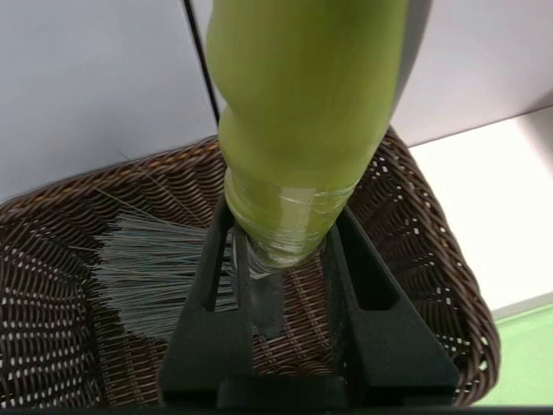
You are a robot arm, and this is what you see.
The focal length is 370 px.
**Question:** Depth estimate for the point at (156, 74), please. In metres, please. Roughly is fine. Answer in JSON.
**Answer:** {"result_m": 0.19}

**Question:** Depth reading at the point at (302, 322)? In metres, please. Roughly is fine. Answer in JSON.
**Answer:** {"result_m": 0.30}

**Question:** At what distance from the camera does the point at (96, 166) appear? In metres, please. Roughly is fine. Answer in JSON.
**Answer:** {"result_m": 0.24}

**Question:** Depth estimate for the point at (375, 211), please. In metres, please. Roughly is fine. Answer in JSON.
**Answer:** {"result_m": 0.28}

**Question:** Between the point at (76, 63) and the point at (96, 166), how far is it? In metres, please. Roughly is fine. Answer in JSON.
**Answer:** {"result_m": 0.09}

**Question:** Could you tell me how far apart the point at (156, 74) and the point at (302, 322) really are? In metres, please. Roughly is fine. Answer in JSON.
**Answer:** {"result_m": 0.21}

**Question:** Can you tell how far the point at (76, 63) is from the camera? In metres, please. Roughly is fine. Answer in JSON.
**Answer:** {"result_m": 0.17}

